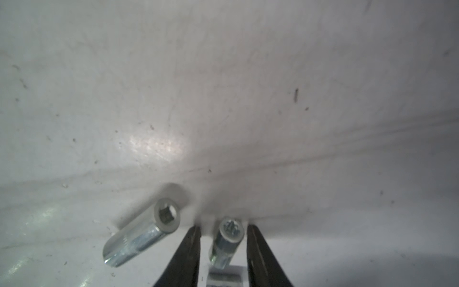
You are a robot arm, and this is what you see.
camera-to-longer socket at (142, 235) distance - 78 mm
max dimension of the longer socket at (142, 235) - 49 mm
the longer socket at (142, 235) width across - 16 mm
